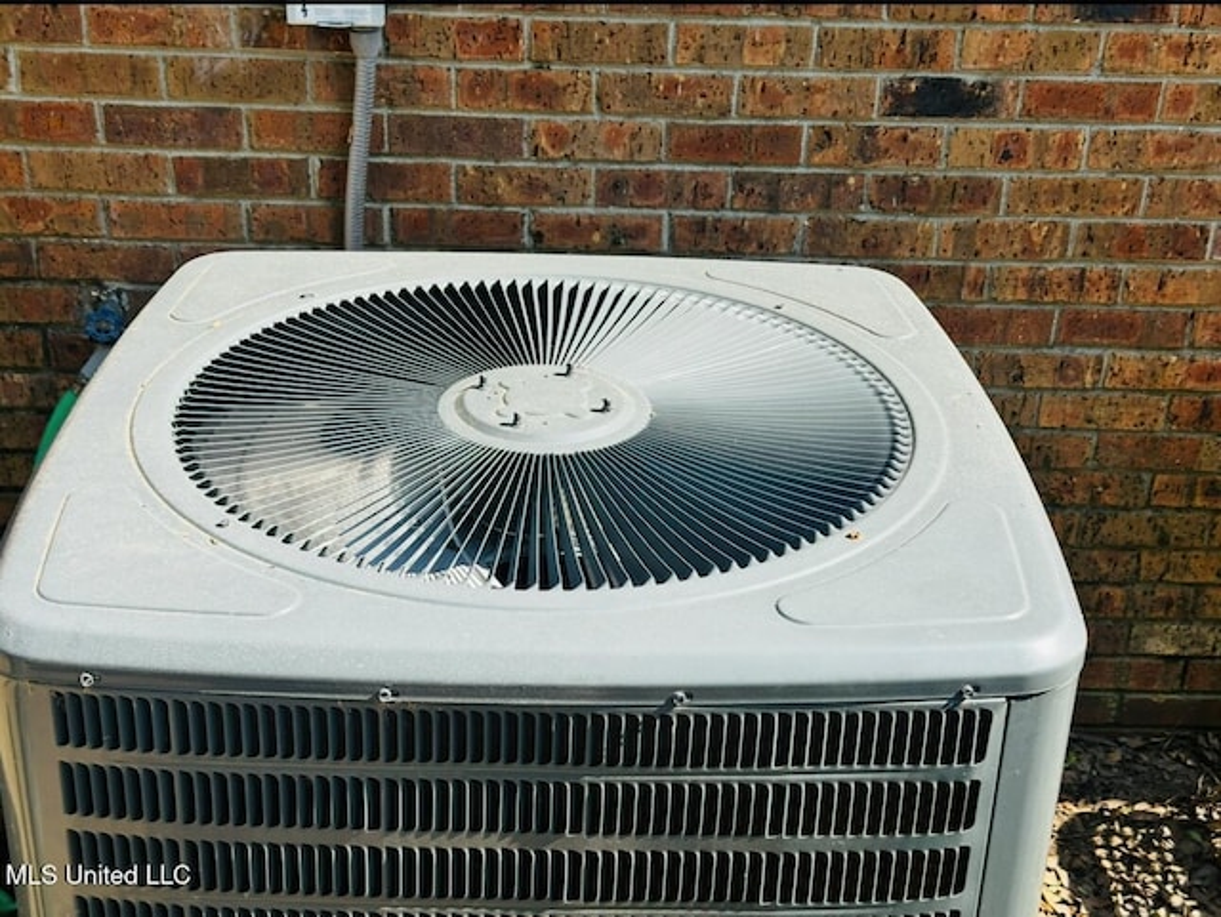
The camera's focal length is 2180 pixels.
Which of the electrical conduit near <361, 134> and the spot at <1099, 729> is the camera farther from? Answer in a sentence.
Of the electrical conduit near <361, 134> and the spot at <1099, 729>, the more remote from the camera is the spot at <1099, 729>.
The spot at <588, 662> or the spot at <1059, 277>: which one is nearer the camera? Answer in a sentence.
Out of the spot at <588, 662> and the spot at <1059, 277>, closest to the camera is the spot at <588, 662>.
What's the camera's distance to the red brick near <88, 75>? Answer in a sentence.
The depth of the red brick near <88, 75> is 2.83m.
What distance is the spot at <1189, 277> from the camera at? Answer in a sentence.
The distance between the camera and the spot at <1189, 277> comes out to 3.02m.
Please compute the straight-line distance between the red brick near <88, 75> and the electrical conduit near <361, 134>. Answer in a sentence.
The straight-line distance between the red brick near <88, 75> and the electrical conduit near <361, 134> is 0.37m.
